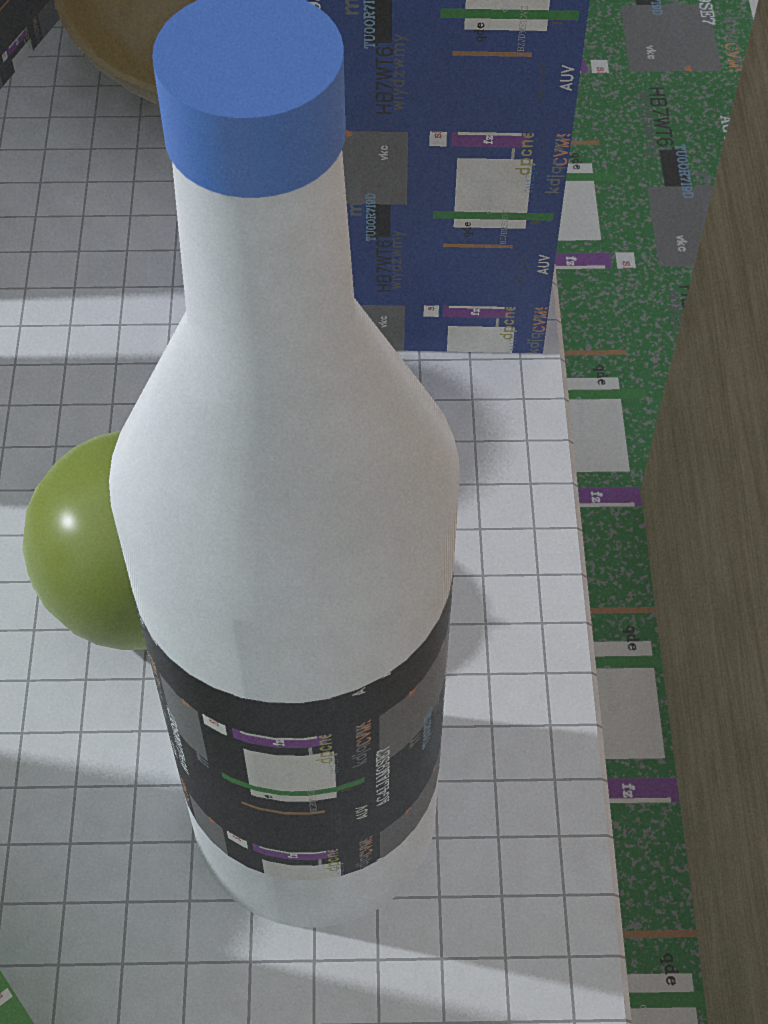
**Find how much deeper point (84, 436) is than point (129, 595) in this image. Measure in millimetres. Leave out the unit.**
95

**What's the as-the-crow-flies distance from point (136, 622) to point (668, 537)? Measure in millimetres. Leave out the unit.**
990

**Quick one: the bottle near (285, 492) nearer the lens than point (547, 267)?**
yep

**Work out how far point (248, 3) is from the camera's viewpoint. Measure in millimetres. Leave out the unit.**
258

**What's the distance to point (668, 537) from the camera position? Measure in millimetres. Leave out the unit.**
1427

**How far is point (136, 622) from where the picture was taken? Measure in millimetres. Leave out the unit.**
494

